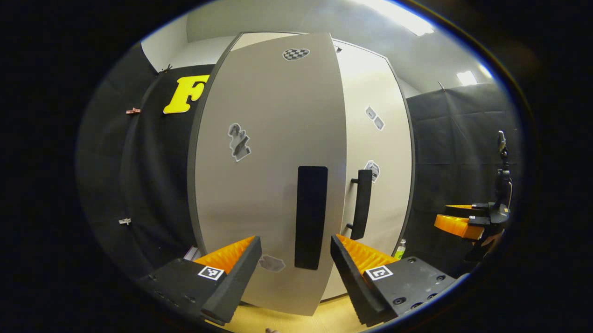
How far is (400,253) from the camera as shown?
557 millimetres

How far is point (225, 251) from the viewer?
3.92 inches

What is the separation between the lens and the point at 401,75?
1345 millimetres

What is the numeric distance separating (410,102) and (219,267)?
1560mm

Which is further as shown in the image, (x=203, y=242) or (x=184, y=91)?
(x=184, y=91)

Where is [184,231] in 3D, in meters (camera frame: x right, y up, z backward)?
(-0.677, -0.440, -0.623)

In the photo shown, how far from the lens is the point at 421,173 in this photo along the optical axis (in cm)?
88.0

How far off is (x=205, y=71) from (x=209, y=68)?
0.128 ft

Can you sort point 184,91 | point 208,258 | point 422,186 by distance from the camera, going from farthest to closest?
point 422,186 > point 184,91 > point 208,258

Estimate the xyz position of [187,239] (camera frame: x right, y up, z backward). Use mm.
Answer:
(-667, -504, -625)

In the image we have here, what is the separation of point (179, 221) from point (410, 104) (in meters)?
2.007

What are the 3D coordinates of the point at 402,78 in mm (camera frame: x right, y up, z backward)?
(1541, 1474, -1365)

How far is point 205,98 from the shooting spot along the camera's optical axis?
23.2 cm

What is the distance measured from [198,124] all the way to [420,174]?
1364 mm

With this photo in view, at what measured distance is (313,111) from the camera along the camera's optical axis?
0.574 feet

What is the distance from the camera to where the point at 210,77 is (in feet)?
0.771

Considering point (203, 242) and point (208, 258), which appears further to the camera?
point (203, 242)

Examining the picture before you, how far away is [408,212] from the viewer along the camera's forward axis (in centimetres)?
30.1

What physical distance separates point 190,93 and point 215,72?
709 mm

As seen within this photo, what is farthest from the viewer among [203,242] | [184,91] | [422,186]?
[422,186]

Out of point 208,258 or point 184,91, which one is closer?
point 208,258

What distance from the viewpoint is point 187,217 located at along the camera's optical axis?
25.48 inches

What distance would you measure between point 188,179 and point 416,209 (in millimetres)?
1406
